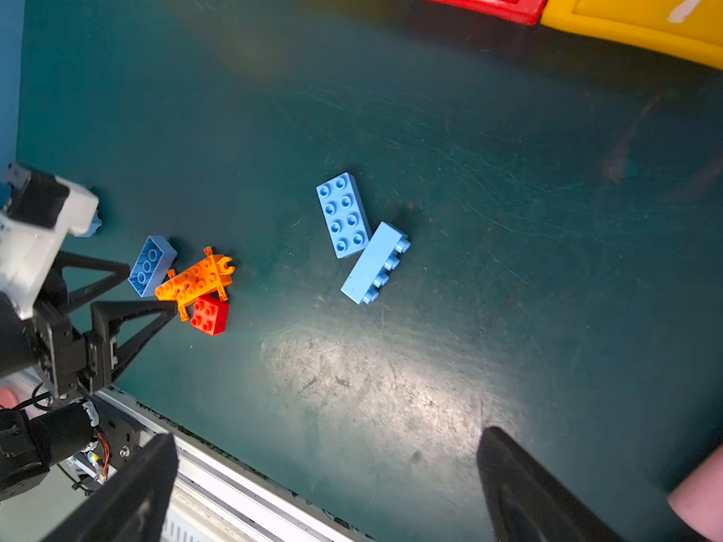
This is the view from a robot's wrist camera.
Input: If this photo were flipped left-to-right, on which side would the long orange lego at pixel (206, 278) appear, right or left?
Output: right
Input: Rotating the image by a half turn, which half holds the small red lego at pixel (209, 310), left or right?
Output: right
